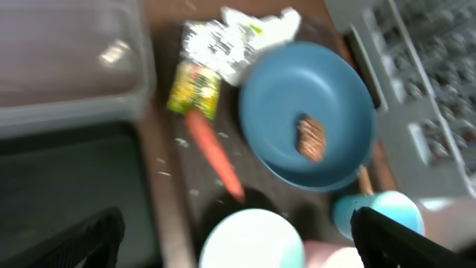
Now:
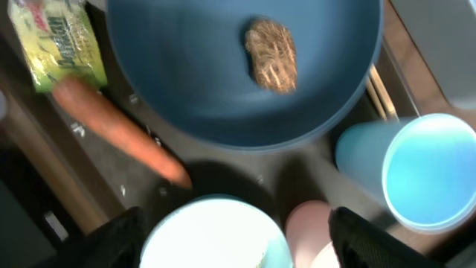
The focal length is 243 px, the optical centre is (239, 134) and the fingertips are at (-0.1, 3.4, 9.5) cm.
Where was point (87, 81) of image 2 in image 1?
[205, 115]
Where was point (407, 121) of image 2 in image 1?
[379, 193]
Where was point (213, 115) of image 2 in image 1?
[269, 160]
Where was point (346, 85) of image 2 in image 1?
[349, 168]
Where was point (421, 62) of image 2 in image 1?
[389, 174]
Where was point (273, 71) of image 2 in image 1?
[312, 146]
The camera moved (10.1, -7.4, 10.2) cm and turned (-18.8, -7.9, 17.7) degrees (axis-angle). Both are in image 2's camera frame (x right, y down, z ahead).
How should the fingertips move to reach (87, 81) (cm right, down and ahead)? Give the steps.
In image 1: (205, 115)
Lens distortion: small
With the camera's turn undone = (205, 115) rotated by (18.8, 7.9, -17.7) degrees = (220, 39)
Parallax in x = 220 − 87 = 133 px
Pixels from centre = 220 − 239 = -19 px
Depth = (focal length × move right − pixels from centre × move ahead) / parallax = (243 × 10.1 − (-19) × 10.2) / 133 = (2454.3 − (-193.8)) / 133 = 2648.1 / 133 = 19.9 cm
Right of the camera ≈ -12.7 cm
Down from the camera ≈ -4.4 cm
From the fingertips = (right, down, depth) − fingertips = (-12.7, -4.4, 19.9) − (-0.1, 3.4, 9.5) = (-12.6, -7.8, 10.4) cm
Between the fingers? no
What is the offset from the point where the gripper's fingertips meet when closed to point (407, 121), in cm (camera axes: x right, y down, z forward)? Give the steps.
In image 1: (379, 193)
Lens distortion: small
With the camera's turn undone = (379, 193) rotated by (18.8, 7.9, -17.7) degrees = (428, 60)
Parallax in y = 60 − 121 = -61 px
Pixels from centre = 60 − 134 = -74 px
Depth = (focal length × move down − pixels from centre × move ahead) / parallax = (243 × (-7.4) − (-74) × 10.2) / (-61) = (-1798.2 − (-754.8)) / (-61) = -1043.4 / (-61) = 17.1 cm
Right of the camera = (x − centre x) × depth / focal length = (407 − 239) × 17.1 / 243 = 11.8 cm
Down from the camera = (y − centre y) × depth / focal length = (121 − 134) × 17.1 / 243 = -0.9 cm
From the fingertips = (right, down, depth) − fingertips = (11.8, -0.9, 17.1) − (-0.1, 3.4, 9.5) = (11.9, -4.3, 7.6) cm
Between the fingers? no
